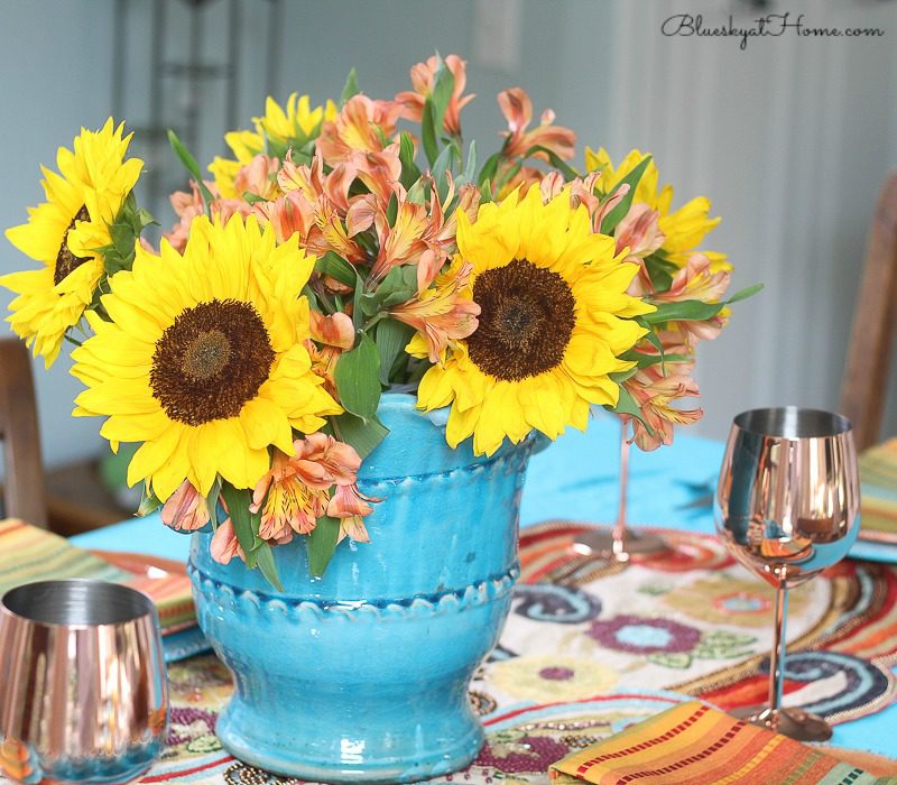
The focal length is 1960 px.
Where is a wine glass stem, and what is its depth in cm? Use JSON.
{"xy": [622, 491], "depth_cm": 158.9}
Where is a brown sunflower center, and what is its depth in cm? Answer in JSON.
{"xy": [211, 361], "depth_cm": 101.0}
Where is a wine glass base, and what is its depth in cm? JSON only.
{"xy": [787, 722], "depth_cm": 121.9}
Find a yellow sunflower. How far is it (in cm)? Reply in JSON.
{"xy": [204, 359], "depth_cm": 101.0}
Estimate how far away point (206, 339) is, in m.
1.010
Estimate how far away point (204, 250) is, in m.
1.011
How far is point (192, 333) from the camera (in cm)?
101.2
